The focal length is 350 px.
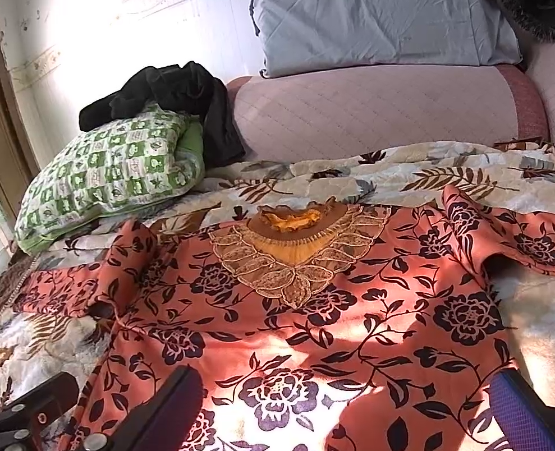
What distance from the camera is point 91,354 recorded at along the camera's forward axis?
0.398 meters

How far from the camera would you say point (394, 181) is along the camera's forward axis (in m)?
0.598

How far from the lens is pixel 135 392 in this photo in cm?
32.6

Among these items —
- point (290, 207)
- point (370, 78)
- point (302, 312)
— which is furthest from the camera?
point (370, 78)

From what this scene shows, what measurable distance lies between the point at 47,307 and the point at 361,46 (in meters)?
0.842

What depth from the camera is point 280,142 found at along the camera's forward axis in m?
0.724

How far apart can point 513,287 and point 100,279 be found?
21.22 inches

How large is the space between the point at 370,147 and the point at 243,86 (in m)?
0.354

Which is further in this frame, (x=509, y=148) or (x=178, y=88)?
(x=178, y=88)

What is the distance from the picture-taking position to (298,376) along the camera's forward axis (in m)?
0.294

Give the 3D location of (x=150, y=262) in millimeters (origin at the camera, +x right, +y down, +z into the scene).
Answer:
(-207, 53, 527)

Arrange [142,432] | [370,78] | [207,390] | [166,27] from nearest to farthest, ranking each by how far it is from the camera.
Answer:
[142,432], [207,390], [370,78], [166,27]

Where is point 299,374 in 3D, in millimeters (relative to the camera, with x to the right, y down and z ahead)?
(18, 137, 298)

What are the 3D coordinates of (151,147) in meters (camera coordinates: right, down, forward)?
(-0.261, -0.162, 0.660)

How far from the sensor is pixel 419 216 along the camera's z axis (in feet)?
1.582

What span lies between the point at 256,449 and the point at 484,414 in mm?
196

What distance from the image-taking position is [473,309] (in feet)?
1.027

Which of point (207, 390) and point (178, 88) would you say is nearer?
point (207, 390)

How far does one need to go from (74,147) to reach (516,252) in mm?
876

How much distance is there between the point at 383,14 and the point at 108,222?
781 mm

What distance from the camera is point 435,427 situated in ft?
0.731

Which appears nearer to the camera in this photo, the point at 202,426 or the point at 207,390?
the point at 202,426

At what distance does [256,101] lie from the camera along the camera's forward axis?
0.746 meters
